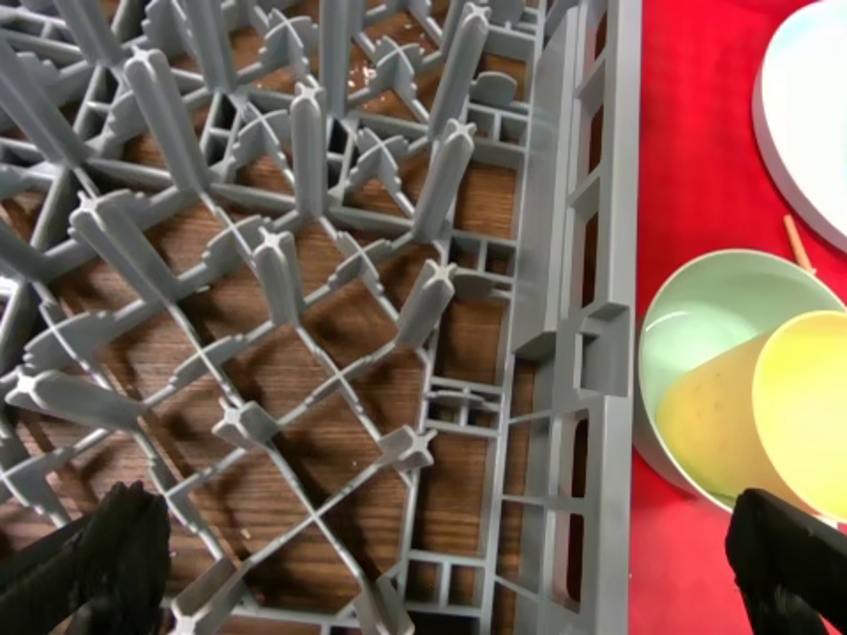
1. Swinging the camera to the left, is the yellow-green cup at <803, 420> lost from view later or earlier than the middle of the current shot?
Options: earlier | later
earlier
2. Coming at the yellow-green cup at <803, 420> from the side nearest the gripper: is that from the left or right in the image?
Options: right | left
left
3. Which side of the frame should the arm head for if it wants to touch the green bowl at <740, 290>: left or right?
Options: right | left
right
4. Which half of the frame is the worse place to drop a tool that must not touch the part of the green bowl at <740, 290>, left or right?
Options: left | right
right
